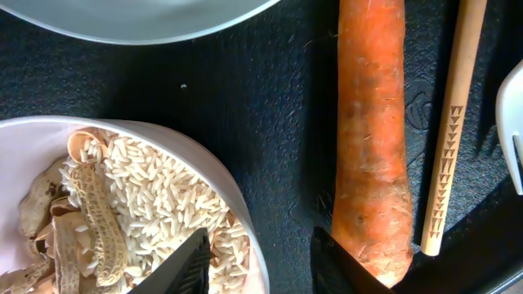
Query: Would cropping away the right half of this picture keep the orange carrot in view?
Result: no
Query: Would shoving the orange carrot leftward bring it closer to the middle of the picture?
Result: yes
